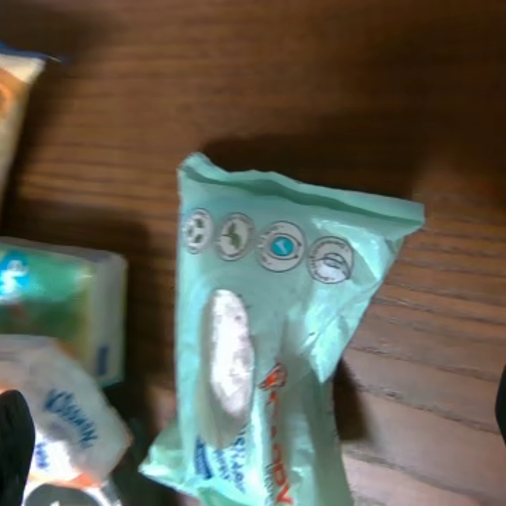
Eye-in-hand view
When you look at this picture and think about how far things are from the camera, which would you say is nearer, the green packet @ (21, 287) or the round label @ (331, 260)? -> The round label is nearer the lens.
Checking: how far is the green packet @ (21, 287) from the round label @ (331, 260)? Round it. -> Straight line: 0.12 m.
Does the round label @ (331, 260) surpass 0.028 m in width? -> no
